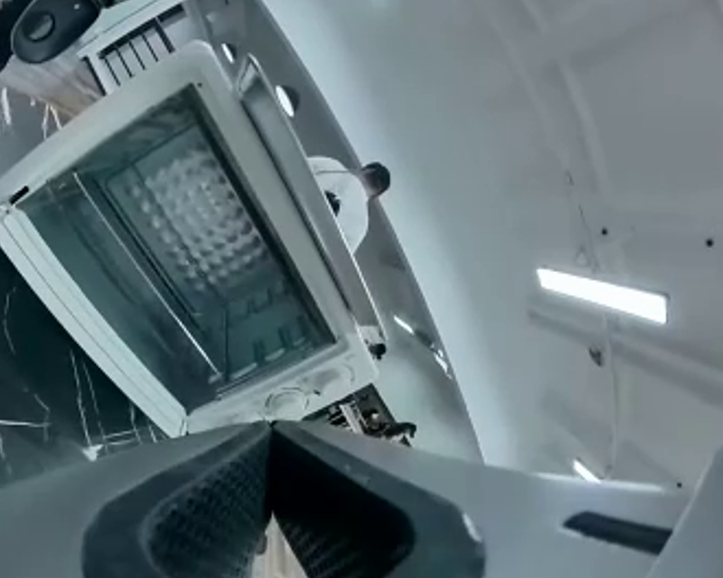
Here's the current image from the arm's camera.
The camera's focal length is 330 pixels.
> Of the surface at (71, 266) and the surface at (366, 112), which is a longer way from the camera?
the surface at (366, 112)
> Could you figure out which of the surface at (9, 202) and the surface at (391, 117) is farther away?
Farther: the surface at (391, 117)
> From where this photo was taken, how far away is the surface at (88, 82)?
Somewhere near 2.19 m.
> camera to the surface at (518, 134) distance pls
Depth: 3.10 m.
